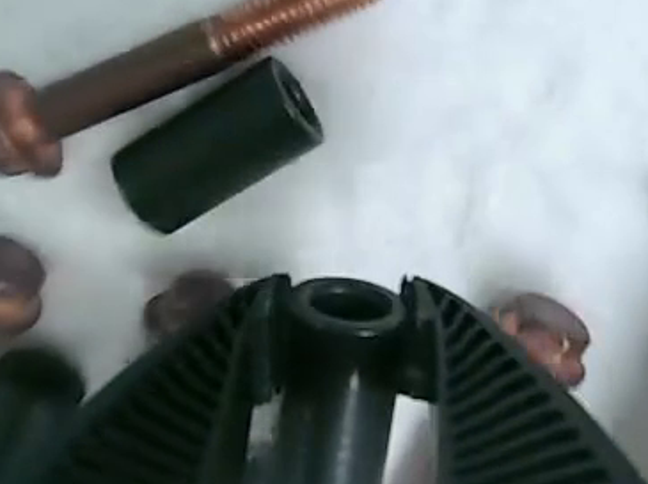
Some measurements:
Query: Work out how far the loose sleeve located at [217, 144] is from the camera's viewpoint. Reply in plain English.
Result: The loose sleeve located at [217, 144] has a depth from the camera of 5.3 inches.
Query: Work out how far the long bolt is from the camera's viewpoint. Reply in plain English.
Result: The long bolt has a depth from the camera of 5.4 inches.
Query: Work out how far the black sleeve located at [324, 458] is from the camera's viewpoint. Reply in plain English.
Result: The black sleeve located at [324, 458] has a depth from the camera of 4.8 inches.
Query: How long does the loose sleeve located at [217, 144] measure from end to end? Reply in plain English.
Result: In the real world, the longest dimension of the loose sleeve located at [217, 144] is about 1.4 inches.
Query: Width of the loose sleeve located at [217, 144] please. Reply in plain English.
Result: The estimated width of the loose sleeve located at [217, 144] is 0.7 inches.
